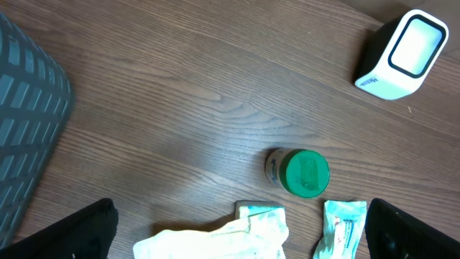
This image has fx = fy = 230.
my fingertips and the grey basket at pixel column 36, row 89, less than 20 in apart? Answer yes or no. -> Yes.
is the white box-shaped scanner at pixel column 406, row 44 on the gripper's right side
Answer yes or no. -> Yes.
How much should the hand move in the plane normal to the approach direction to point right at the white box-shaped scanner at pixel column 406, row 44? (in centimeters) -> Right 28 cm, up 3 cm.
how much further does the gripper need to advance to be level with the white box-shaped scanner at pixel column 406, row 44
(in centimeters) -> 32 cm.
